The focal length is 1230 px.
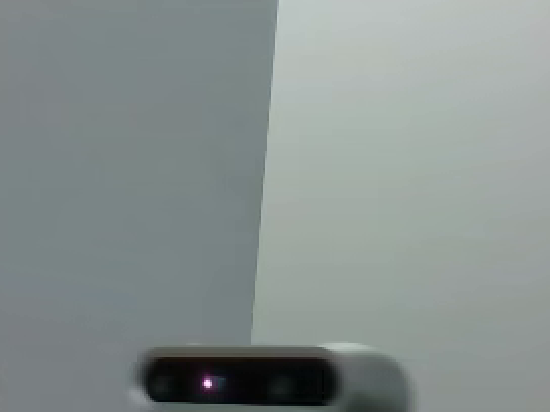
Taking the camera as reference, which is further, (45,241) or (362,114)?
(362,114)

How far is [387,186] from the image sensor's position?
2.719m

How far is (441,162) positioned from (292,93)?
0.356 meters

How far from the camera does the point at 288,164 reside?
8.884 feet

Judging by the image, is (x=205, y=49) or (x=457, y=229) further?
(x=457, y=229)

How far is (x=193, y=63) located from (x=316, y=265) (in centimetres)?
175.1

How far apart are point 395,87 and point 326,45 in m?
0.178

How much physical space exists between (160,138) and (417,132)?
1880 millimetres

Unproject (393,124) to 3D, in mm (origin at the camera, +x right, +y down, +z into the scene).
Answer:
(256, -180, 2755)

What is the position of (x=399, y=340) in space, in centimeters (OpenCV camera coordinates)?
(25.8, 28.3, 264.1)

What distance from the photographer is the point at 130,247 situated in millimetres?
908

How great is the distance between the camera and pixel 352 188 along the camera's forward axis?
2710 mm

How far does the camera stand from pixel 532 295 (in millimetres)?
2703

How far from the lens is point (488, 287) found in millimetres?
2692

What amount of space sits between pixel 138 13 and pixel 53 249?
7.54 inches

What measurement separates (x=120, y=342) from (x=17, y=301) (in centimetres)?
8.2

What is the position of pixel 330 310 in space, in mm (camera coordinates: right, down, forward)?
(116, 221, 2641)

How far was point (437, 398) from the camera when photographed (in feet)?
8.611

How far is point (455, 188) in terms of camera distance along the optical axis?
2.735m

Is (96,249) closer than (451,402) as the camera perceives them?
Yes

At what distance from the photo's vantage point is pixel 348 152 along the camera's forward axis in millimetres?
2728
